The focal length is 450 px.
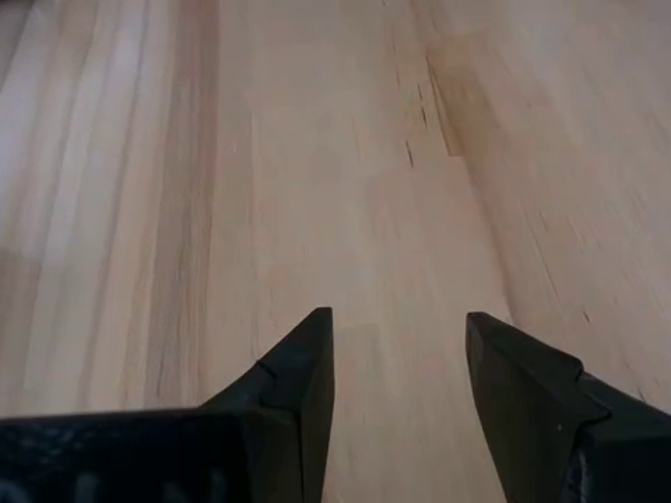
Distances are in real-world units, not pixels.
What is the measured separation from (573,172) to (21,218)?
0.261 m

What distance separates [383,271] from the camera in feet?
0.570

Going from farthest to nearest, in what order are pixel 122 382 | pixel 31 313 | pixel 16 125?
pixel 16 125 > pixel 31 313 > pixel 122 382

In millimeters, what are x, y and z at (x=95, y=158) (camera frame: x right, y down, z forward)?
(-124, -48, 249)

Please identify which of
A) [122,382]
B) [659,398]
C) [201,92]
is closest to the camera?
[659,398]

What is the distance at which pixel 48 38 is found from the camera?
319mm

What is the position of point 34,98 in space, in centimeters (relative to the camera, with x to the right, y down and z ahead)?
(-18.0, -9.2, 29.0)

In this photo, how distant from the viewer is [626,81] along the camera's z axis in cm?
18.4

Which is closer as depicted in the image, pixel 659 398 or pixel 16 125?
pixel 659 398

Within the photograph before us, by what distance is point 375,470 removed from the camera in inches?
5.58

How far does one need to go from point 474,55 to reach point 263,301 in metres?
0.153

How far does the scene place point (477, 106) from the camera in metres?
0.199

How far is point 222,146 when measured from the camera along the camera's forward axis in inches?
9.02

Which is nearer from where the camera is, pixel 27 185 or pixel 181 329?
pixel 181 329

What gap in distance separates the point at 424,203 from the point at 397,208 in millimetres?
11

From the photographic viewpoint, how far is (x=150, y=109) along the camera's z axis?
0.843ft

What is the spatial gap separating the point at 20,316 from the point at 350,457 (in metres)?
0.162

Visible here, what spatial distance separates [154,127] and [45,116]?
0.078 meters

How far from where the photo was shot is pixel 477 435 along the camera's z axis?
0.452 feet

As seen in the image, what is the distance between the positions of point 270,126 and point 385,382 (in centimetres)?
13.8

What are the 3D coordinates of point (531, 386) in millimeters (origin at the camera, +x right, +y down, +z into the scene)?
(31, 22, 69)

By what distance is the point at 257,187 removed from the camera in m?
0.210

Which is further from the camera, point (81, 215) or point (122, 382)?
point (81, 215)
